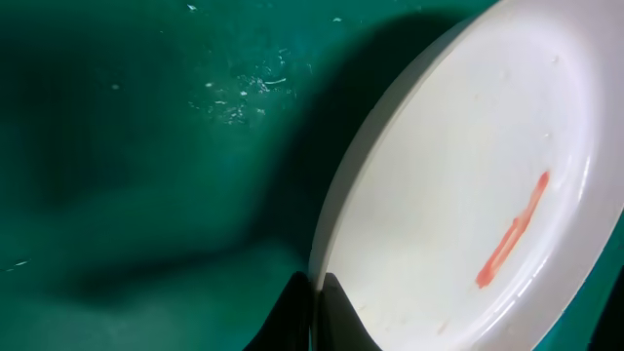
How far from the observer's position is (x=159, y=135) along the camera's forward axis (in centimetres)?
9.0

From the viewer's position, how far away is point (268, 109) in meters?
0.10

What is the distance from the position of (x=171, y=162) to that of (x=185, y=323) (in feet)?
0.18

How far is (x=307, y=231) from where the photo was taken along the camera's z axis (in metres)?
0.12

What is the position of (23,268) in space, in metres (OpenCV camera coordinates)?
(-0.077, 0.024, 0.083)

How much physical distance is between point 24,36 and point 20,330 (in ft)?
0.25

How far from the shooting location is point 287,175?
111mm

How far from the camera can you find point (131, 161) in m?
0.09

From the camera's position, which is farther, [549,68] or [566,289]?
[566,289]

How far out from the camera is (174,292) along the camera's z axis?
102 millimetres

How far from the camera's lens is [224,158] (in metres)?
0.10

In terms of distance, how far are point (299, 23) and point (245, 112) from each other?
3.4 cm

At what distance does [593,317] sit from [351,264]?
8.85 inches

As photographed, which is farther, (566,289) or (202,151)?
(566,289)

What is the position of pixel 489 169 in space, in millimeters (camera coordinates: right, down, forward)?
(77, -3, 138)

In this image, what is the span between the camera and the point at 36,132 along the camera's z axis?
0.08 m

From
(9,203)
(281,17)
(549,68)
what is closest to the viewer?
(9,203)

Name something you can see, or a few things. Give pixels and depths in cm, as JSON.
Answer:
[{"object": "tray floor", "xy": [147, 146], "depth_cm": 9.0}, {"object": "white plate", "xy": [468, 196], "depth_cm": 13.6}]
